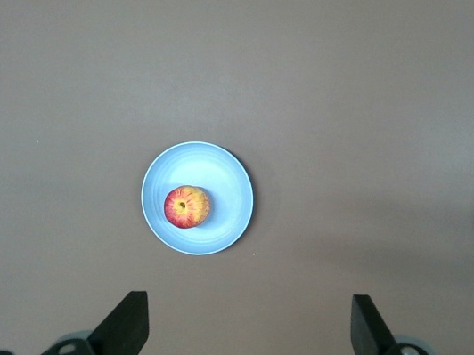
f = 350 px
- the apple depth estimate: 55.9 cm
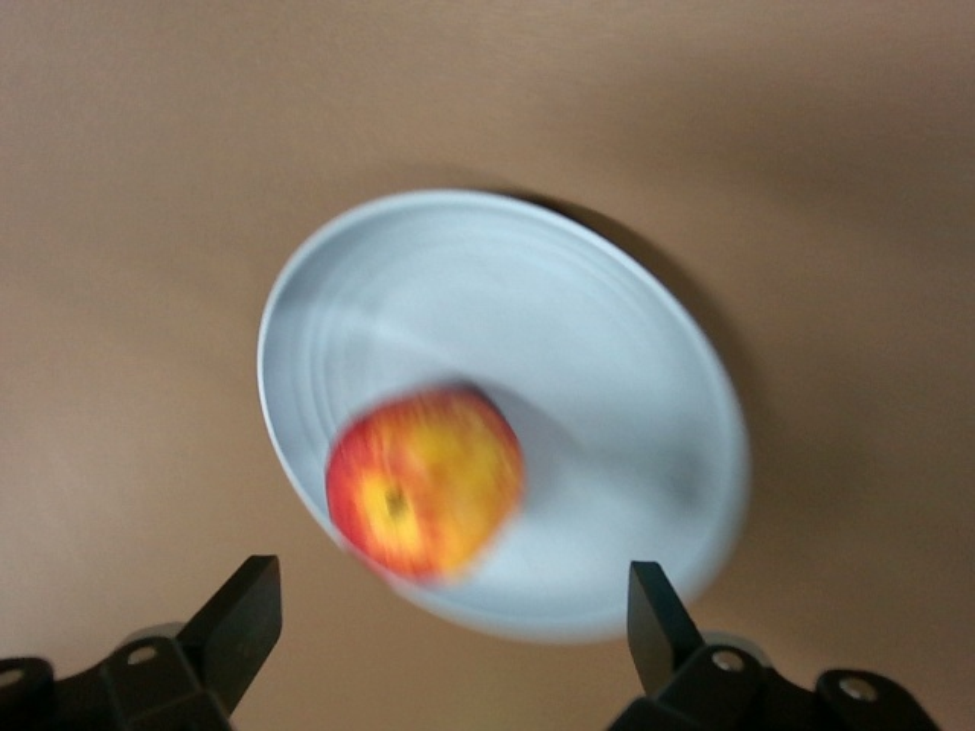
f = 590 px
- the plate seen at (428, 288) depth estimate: 23.3 cm
